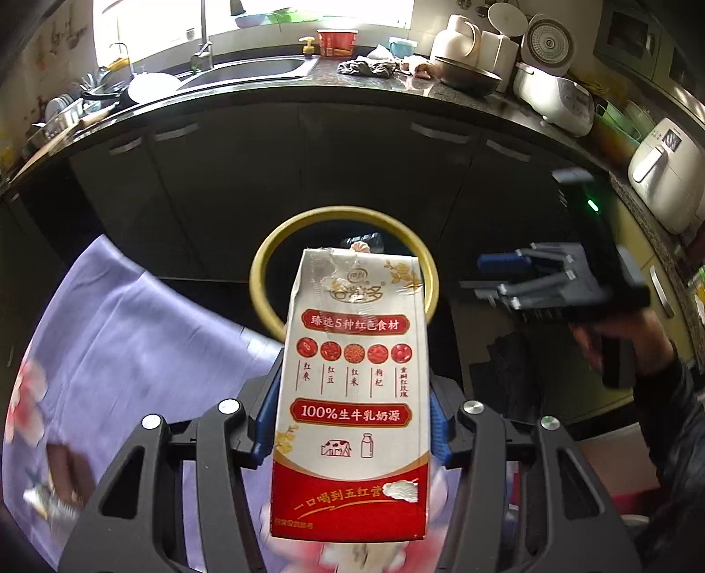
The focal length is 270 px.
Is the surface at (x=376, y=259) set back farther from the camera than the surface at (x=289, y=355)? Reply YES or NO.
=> YES.
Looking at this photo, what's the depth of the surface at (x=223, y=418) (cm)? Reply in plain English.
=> Maybe 6.6 cm.
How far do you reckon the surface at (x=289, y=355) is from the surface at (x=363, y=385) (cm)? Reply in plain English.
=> 2.7 cm or so.
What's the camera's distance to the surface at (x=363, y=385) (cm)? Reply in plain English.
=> It's 8.8 cm away.
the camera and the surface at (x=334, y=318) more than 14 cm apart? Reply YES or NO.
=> NO.
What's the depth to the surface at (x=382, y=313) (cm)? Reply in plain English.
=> 10.2 cm, roughly.
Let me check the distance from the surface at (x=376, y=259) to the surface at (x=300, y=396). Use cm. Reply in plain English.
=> About 6.2 cm apart.
